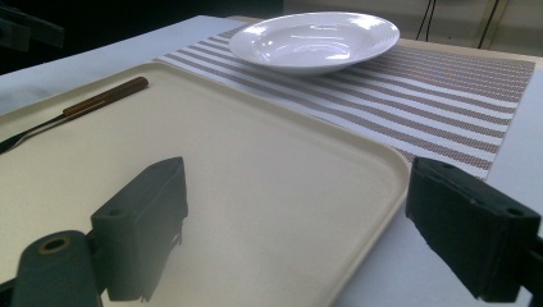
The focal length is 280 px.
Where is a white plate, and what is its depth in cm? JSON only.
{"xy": [314, 42], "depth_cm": 40.4}
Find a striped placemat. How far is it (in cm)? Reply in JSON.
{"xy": [428, 100], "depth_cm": 27.0}
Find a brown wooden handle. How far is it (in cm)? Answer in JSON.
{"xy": [138, 83], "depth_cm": 34.4}
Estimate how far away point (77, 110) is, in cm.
30.4
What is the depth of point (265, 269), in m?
0.148
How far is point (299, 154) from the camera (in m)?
0.220
